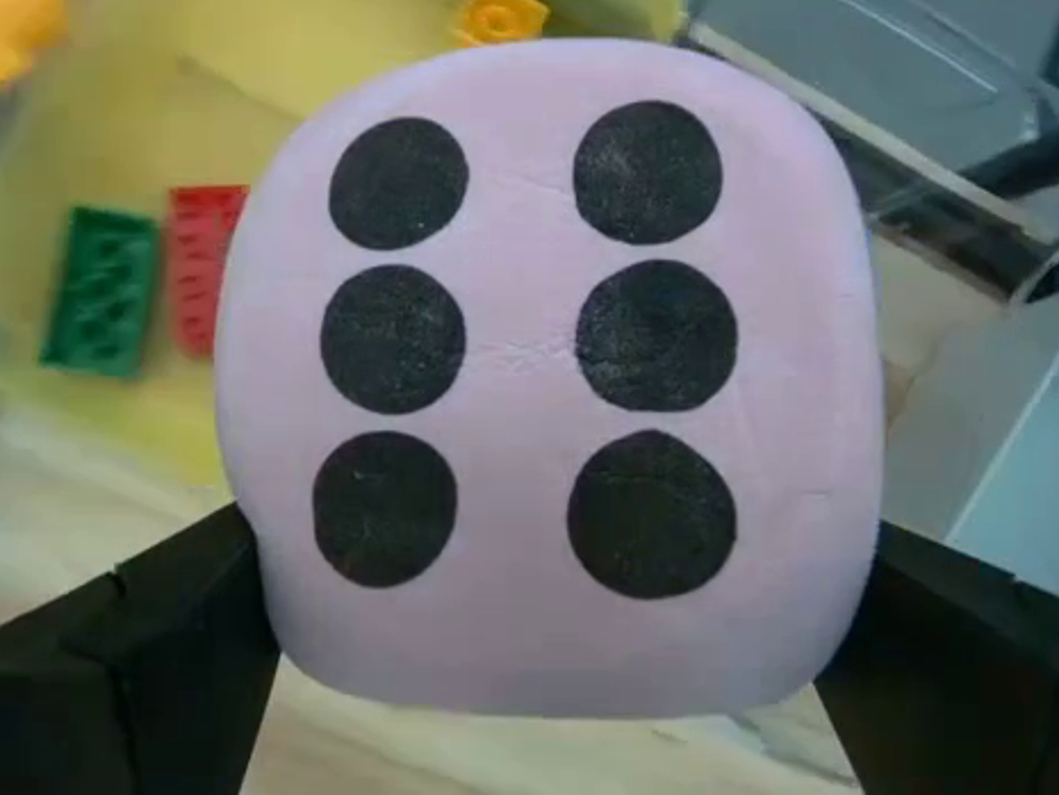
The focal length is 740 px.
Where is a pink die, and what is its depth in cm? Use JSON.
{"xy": [552, 374], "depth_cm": 8.1}
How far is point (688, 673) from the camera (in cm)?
7.9
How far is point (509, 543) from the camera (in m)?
0.08
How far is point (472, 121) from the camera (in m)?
0.08
